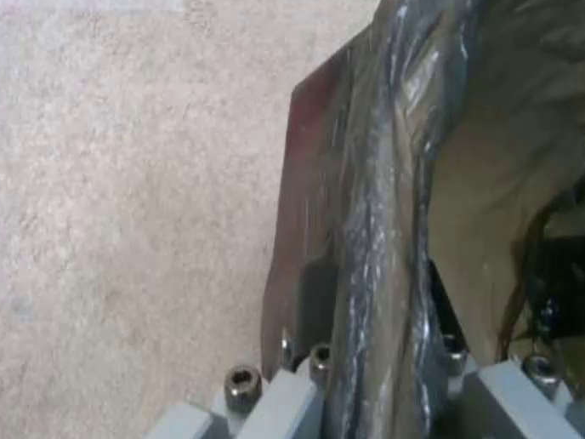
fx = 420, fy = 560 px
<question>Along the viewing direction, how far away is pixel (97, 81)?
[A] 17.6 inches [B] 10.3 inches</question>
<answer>[A]</answer>
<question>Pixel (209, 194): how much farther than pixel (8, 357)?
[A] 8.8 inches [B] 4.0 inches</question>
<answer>[B]</answer>
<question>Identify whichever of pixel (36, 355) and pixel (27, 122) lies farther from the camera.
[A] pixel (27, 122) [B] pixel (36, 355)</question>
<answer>[A]</answer>
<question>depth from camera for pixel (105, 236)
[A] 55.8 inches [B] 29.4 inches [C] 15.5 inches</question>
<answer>[C]</answer>
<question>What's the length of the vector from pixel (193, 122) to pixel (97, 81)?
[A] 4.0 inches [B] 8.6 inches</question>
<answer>[A]</answer>
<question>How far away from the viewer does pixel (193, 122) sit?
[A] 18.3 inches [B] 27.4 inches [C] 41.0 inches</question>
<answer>[A]</answer>
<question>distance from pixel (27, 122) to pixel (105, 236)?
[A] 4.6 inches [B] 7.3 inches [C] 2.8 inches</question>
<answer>[A]</answer>
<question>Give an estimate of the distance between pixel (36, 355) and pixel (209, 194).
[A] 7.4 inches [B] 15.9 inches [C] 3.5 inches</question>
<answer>[A]</answer>
